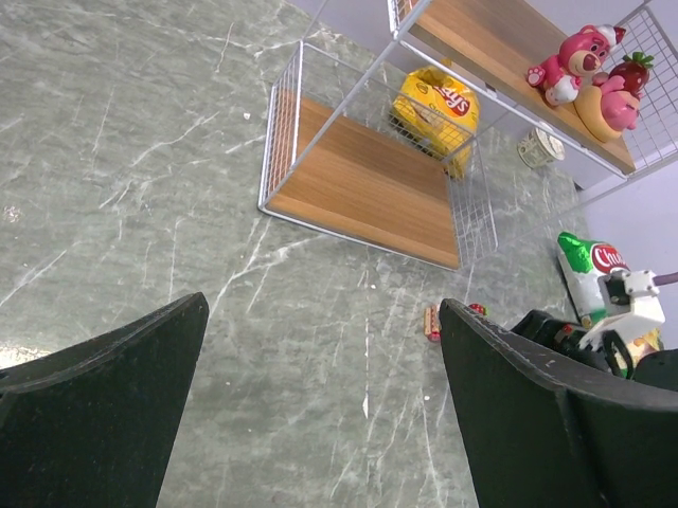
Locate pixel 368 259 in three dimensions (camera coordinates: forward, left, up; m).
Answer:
(0.515, -0.038, -0.004)

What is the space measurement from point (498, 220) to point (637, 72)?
373mm

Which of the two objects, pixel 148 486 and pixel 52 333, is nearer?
pixel 148 486

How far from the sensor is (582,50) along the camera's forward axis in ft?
1.04

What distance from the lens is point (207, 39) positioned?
1.700ft

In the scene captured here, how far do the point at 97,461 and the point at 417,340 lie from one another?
45.0cm

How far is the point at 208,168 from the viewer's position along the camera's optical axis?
0.44m

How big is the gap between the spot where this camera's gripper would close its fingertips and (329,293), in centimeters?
31.5

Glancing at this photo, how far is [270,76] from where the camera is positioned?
0.55 m

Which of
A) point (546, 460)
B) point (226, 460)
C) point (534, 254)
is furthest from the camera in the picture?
point (534, 254)

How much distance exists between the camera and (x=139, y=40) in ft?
1.51

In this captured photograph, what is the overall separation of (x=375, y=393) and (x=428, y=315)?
13.3cm

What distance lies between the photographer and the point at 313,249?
47.6 cm

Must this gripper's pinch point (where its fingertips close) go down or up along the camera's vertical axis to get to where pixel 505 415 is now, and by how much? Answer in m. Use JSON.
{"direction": "down", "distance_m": 0.017}

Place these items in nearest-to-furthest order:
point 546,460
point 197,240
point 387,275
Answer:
point 546,460 → point 197,240 → point 387,275

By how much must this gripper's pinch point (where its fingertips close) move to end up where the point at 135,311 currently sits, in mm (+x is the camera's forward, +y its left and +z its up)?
(199, 165, -29)

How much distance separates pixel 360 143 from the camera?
0.57 m

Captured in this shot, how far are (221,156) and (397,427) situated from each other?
13.86 inches

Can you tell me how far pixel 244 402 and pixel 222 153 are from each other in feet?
0.87

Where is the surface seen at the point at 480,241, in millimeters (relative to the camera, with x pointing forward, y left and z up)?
(663, -229, 24)

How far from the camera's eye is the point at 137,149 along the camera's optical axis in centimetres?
40.8

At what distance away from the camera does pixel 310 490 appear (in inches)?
14.45

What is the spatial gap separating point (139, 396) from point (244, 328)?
29.7cm

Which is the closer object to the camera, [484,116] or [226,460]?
[226,460]

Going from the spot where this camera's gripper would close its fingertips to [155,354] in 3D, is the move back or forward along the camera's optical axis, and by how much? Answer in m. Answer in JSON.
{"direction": "back", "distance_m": 0.039}

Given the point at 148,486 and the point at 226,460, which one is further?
the point at 226,460

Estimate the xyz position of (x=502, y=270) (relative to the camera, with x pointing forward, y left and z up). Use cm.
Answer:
(66.3, -26.5, -2.2)
